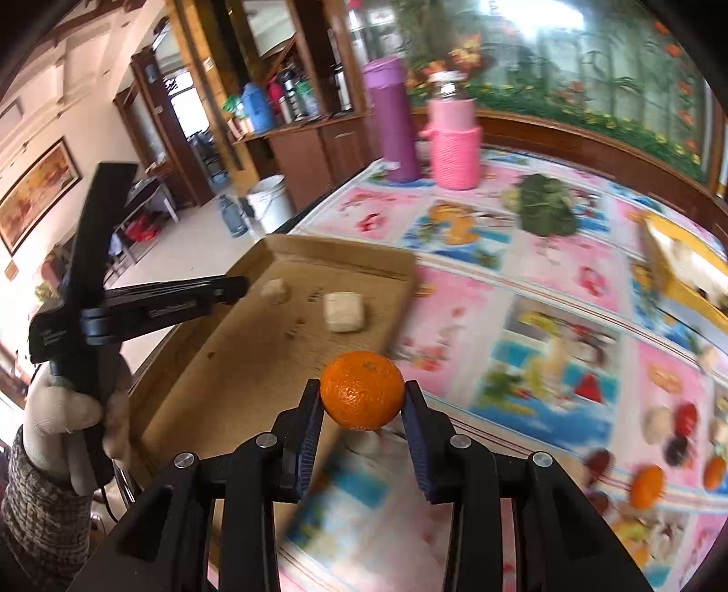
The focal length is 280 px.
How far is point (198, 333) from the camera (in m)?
0.276
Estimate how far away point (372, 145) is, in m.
1.293
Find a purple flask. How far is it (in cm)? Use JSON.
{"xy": [394, 121], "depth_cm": 35.6}
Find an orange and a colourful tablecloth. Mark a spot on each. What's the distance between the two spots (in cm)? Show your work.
Orange: pixel (362, 390), depth ≈ 10.5 cm
Colourful tablecloth: pixel (546, 283), depth ≈ 23.8 cm
Offset in the image plane ≈ 19.8 cm
Depth offset = 23.8 − 10.5 = 13.3 cm
Straight-line distance = √(offset in the image plane² + depth offset²) = √(19.8² + 13.3²) = 23.9 cm
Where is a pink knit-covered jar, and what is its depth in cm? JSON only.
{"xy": [455, 141], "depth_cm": 32.2}
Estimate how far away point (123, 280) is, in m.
2.353
